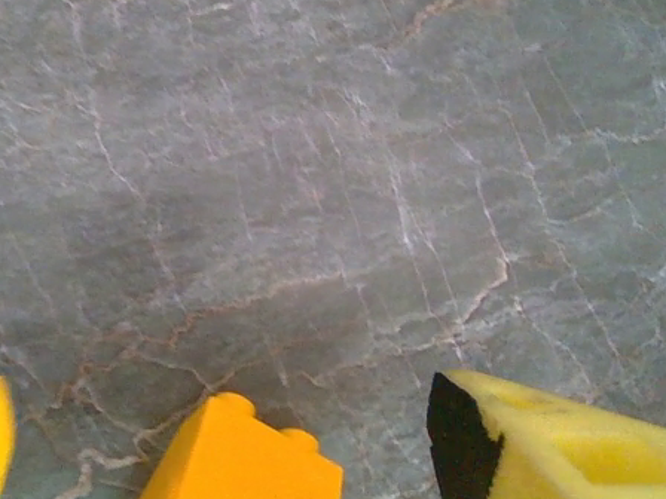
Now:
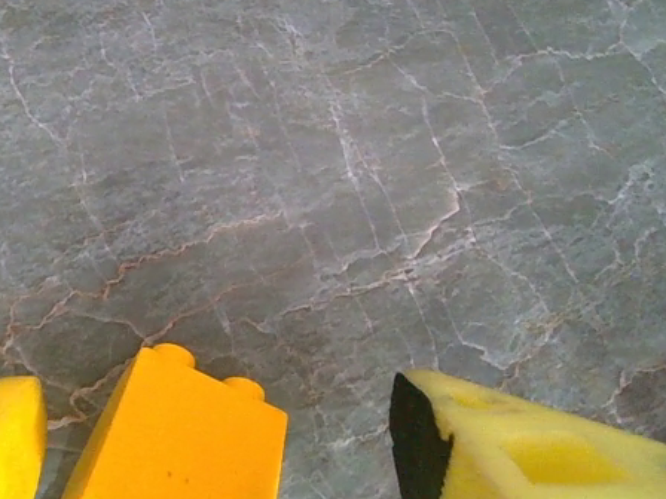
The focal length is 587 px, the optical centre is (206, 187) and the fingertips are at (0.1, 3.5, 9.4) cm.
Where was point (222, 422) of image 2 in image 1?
[284, 474]
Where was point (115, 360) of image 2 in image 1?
[178, 404]
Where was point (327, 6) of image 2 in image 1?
[392, 81]
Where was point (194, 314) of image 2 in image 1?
[254, 365]
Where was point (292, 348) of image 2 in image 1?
[344, 403]
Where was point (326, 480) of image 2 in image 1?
out of view
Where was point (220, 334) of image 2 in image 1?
[278, 386]
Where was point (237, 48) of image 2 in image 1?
[306, 115]
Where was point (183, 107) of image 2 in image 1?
[254, 169]
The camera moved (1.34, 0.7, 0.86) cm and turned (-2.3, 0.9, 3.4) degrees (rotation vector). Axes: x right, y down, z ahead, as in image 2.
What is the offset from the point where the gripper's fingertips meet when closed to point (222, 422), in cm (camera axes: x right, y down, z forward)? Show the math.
Same point in image 1: (284, 474)
Lens distortion: small
With the camera's turn undone = (284, 474) rotated by (2.3, -0.9, -3.4) degrees = (289, 440)
Disparity in x = 289 - 222 = 67 px
Pixels from centre = 289 - 206 = 83 px
Depth = (focal length * move right - pixels from centre * move ahead) / disparity = (587 * 1.34 - 83 * 0.86) / 67 = (786.58 - 71.38) / 67 = 715.2 / 67 = 10.7 cm
Right of the camera = (x - centre x) * depth / focal length = (222 - 206) * 10.7 / 587 = 0.3 cm
Down from the camera = (y - centre y) * depth / focal length = (422 - 187) * 10.7 / 587 = 4.3 cm
From the fingertips = (right, down, depth) - fingertips = (0.3, 4.3, 10.7) - (0.1, 3.5, 9.4) = (0.2, 0.8, 1.3) cm
Between the fingers? maybe
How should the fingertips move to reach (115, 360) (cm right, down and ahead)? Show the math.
Same point in image 1: (178, 404)
Lens distortion: small
With the camera's turn undone = (178, 404) rotated by (2.3, -0.9, -3.4) degrees = (181, 379)
Disparity in x = 181 - 115 = 66 px
Pixels from centre = 181 - 206 = -25 px
Depth = (focal length * move right - pixels from centre * move ahead) / disparity = (587 * 1.34 - (-25) * 0.86) / 66 = (786.58 - (-21.5)) / 66 = 808.08 / 66 = 12.2 cm
Right of the camera = (x - centre x) * depth / focal length = (115 - 206) * 12.2 / 587 = -1.9 cm
Down from the camera = (y - centre y) * depth / focal length = (360 - 187) * 12.2 / 587 = 3.6 cm
From the fingertips = (right, down, depth) - fingertips = (-1.9, 3.6, 12.2) - (0.1, 3.5, 9.4) = (-2.0, 0.1, 2.8) cm
Between the fingers? no
